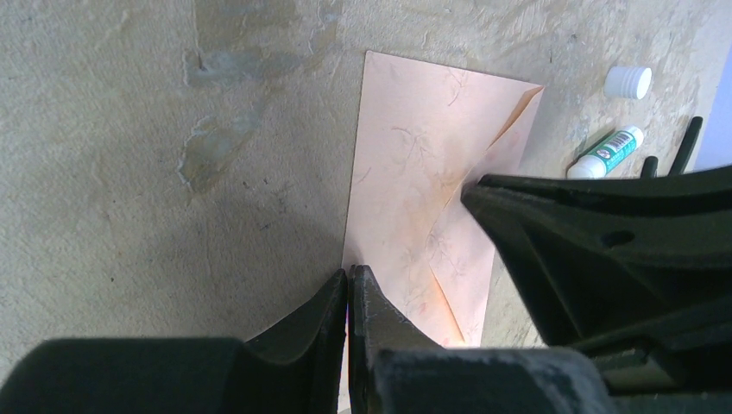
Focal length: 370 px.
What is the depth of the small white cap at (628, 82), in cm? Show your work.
Physical size: about 2.0 cm
Edge pixels: (628, 66), (628, 97)
Apparent size = 97 - 66 = 31 px
Depth = focal length * physical size / apparent size = 370 * 2.0 / 31 = 23.9 cm
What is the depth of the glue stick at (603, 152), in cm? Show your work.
Physical size: about 1.9 cm
Edge pixels: (596, 145), (615, 166)
Apparent size = sqrt((615 - 596)^2 + (166 - 145)^2) = 28 px
Depth = focal length * physical size / apparent size = 370 * 1.9 / 28 = 25.1 cm
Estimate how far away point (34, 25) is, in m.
0.074
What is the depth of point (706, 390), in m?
0.101
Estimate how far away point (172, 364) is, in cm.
3.2
